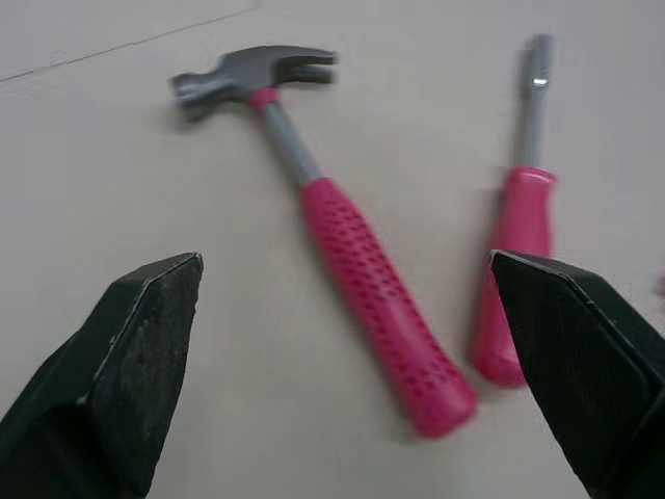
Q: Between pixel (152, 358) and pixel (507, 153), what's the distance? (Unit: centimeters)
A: around 17.5 centimeters
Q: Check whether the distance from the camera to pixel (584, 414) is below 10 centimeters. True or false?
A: true
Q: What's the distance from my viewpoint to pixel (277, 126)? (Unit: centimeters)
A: around 19.2 centimeters
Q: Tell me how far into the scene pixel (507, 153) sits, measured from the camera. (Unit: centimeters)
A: around 18.8 centimeters
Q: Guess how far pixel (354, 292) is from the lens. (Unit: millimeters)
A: around 150 millimeters
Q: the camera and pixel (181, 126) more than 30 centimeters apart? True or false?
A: false
